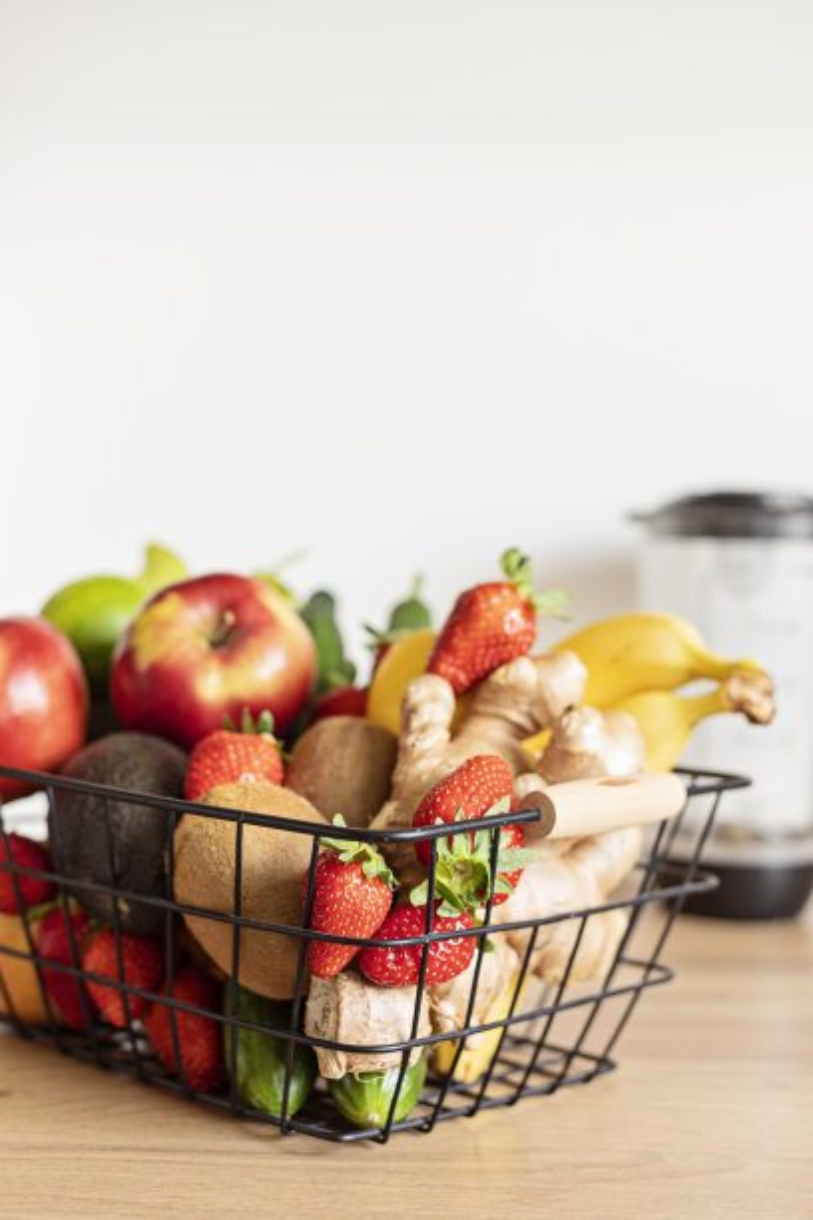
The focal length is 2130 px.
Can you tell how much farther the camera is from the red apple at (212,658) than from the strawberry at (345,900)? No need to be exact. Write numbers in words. Sixteen centimetres
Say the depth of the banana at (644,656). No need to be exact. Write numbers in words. Seventy-eight centimetres
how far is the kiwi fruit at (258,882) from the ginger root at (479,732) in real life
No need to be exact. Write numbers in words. Ten centimetres
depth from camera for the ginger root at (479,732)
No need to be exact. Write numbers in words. Seventy-four centimetres
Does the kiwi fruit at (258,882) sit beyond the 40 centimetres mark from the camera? Yep
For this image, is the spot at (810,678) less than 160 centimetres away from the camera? Yep
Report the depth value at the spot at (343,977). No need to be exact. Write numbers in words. Sixty-seven centimetres
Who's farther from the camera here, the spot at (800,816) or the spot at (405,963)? The spot at (800,816)
